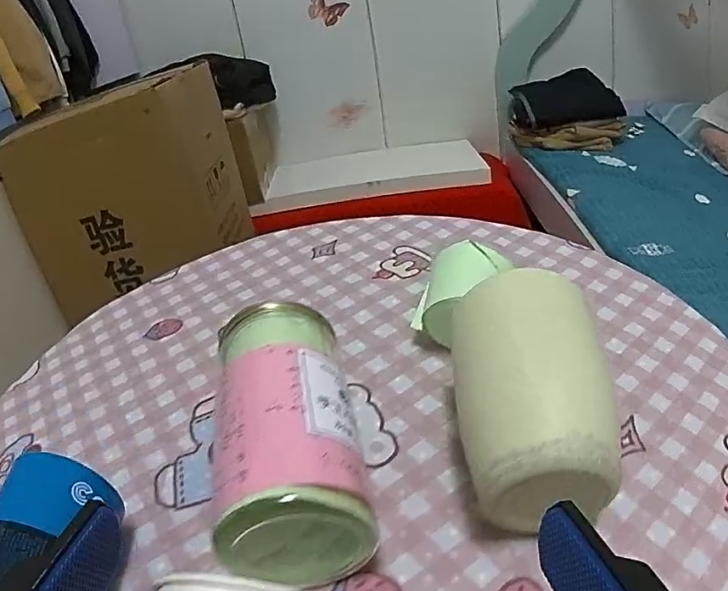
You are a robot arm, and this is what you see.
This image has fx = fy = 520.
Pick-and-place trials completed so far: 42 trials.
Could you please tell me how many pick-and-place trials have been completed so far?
42 trials

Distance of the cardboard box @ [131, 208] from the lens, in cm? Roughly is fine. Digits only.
100

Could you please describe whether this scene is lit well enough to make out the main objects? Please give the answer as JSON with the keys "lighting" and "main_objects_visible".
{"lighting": "indoor, moderate", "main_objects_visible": true}

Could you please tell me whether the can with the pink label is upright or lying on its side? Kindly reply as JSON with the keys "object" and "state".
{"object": "can with pink label", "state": "upright"}

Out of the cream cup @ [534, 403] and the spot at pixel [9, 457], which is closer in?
cream cup @ [534, 403]

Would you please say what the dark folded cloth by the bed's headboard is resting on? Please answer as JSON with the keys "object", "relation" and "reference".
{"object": "dark folded cloth", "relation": "on", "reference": "tan folded cloth"}

